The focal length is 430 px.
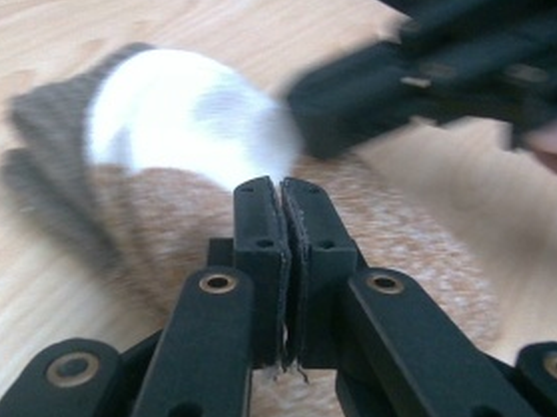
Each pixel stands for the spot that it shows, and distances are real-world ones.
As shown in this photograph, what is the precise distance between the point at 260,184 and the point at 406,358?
5.5 cm

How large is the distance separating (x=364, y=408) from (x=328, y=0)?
350 mm

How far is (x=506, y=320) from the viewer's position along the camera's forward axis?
0.21 metres

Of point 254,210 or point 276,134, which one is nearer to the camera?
point 254,210

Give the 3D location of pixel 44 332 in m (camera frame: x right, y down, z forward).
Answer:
(-0.086, 0.045, 0.151)

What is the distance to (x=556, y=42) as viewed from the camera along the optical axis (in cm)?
12.1

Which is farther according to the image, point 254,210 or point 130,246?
point 130,246

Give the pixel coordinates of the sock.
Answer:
[182,120]

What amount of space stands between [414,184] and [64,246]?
0.601 feet

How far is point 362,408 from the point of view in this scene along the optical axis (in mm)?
69

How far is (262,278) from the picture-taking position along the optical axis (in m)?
0.08

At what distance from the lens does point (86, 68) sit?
0.780ft

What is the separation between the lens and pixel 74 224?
6.59 inches

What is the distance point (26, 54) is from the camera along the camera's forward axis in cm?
23.2

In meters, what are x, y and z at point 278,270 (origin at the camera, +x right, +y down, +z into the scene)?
(0.000, 0.011, 0.079)

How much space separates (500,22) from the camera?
0.14m

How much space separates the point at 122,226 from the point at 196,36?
0.20 metres

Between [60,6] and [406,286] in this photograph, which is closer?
[406,286]
